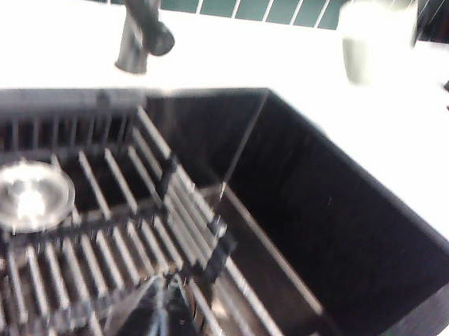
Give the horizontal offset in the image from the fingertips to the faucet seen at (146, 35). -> 5.7 centimetres left
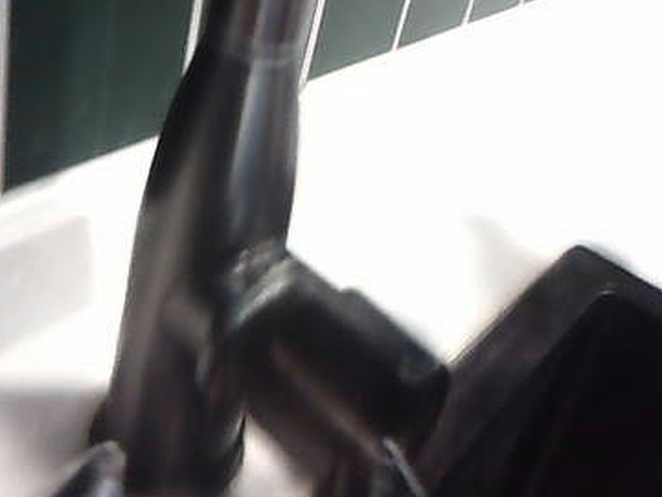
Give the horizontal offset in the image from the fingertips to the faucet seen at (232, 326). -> 1.5 centimetres left
